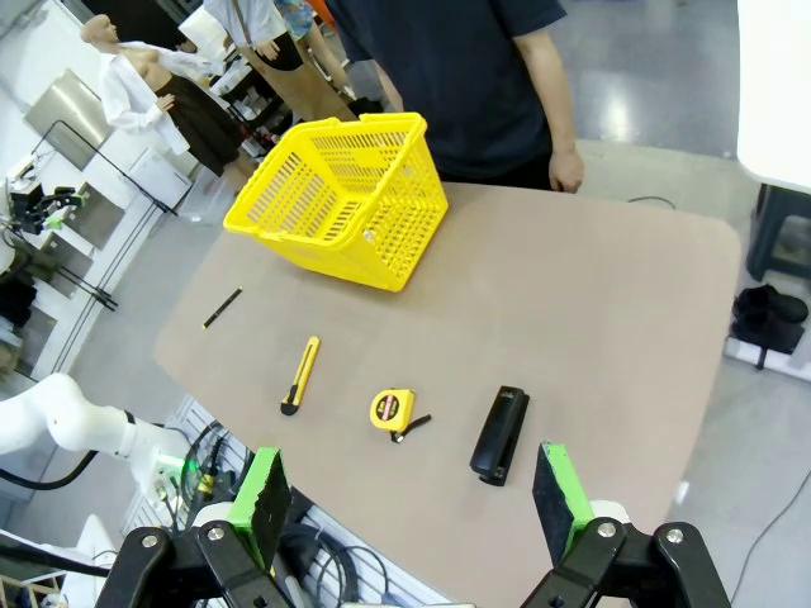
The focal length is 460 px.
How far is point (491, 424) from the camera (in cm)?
52.9
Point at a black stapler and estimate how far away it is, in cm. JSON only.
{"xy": [499, 432], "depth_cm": 51.8}
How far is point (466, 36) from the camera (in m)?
0.705
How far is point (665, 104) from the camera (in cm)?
179.0
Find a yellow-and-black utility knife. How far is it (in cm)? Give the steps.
Location: (299, 375)
Endpoints: (286, 414), (319, 338)
Size in pixels = sqrt((319 - 286)^2 + (414 - 338)^2) = 83 px
Real size: about 14.2 cm
Distance = focal length * real size / size in pixels = 460 * 14.2 / 83 = 78.7 cm
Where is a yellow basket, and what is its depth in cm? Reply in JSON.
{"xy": [340, 195], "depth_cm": 94.6}
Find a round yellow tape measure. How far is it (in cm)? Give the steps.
Location: (392, 412)
Endpoints: (381, 391), (409, 430)
Size in pixels = sqrt((409 - 381)^2 + (430 - 391)^2) = 48 px
Real size: about 6.9 cm
Distance = focal length * real size / size in pixels = 460 * 6.9 / 48 = 66.1 cm
